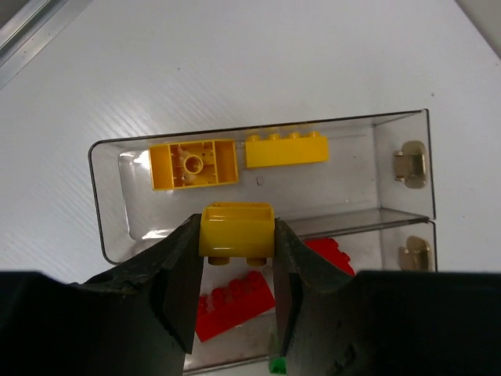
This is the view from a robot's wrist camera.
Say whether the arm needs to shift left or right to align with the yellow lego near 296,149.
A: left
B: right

B

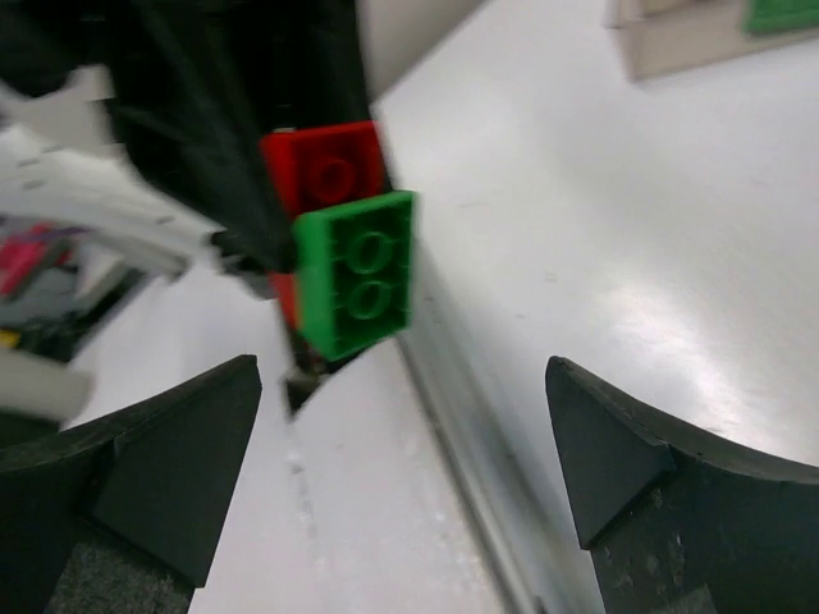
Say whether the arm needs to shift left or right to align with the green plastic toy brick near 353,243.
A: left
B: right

A

